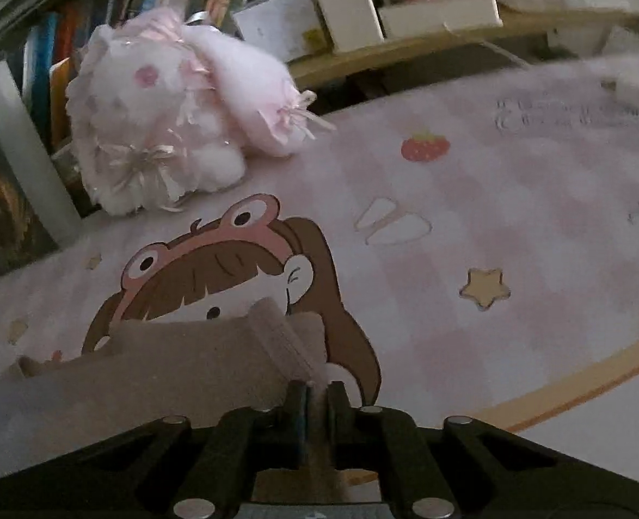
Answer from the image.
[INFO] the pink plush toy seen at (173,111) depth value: 29cm.
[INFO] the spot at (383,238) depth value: 24cm.
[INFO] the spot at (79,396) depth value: 18cm.
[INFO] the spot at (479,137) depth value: 28cm.
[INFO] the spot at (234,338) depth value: 18cm.
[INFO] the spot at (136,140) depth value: 30cm.
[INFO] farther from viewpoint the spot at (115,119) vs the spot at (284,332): The spot at (115,119).
